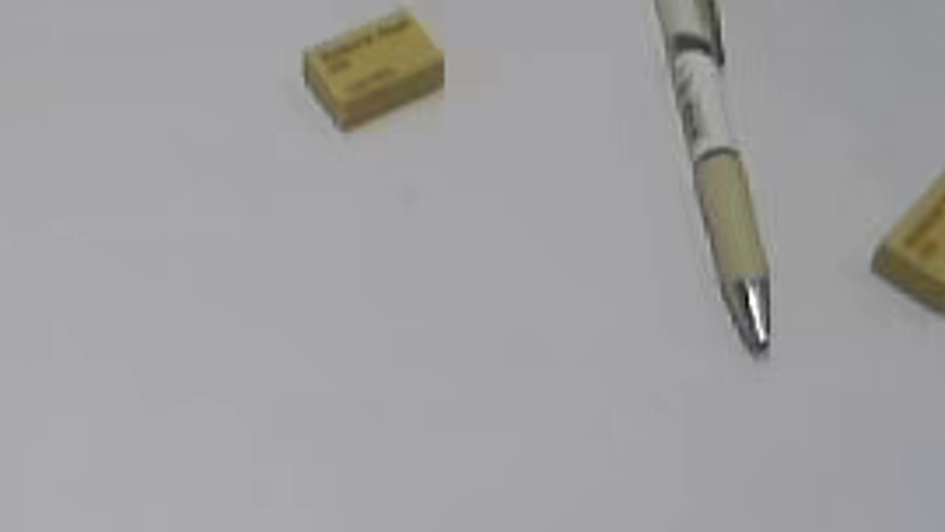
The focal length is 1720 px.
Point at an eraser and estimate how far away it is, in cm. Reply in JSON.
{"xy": [365, 71], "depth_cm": 44.1}
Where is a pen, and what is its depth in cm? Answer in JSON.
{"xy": [684, 1], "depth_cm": 45.6}
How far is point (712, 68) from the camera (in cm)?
44.3
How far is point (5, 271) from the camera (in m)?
0.419
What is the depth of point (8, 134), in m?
0.445
